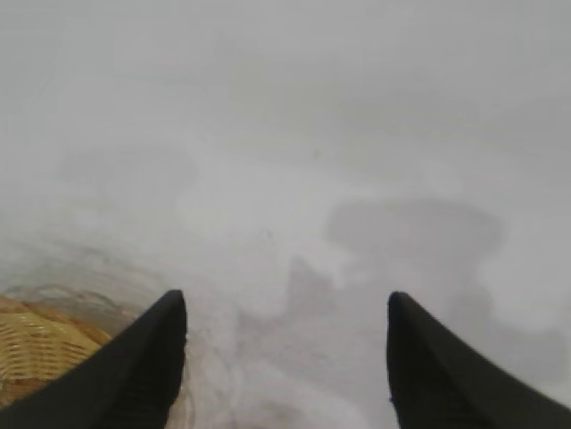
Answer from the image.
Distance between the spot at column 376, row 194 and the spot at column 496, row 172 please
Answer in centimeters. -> about 5.7 centimeters
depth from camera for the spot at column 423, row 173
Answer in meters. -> about 0.229 meters
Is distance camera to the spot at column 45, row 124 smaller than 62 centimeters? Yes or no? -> yes
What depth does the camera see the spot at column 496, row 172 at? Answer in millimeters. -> about 220 millimeters
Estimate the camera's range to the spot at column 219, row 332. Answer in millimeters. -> about 244 millimeters
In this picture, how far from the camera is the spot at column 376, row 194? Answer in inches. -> about 9.2 inches
